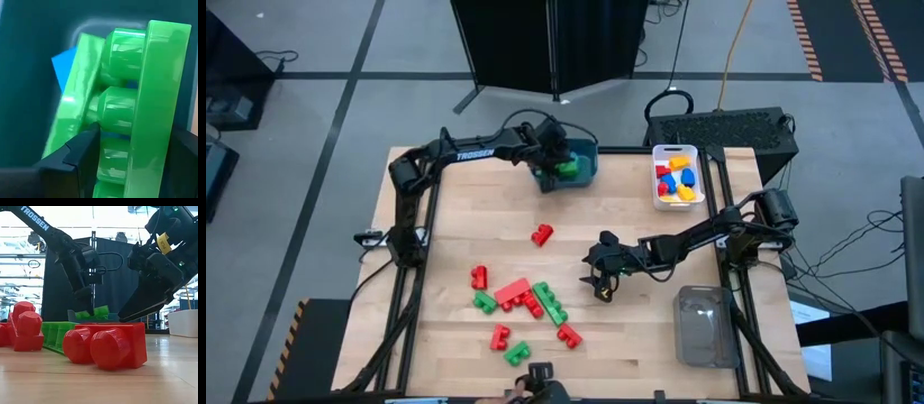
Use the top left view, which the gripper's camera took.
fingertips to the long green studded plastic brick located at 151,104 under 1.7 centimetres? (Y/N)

N.

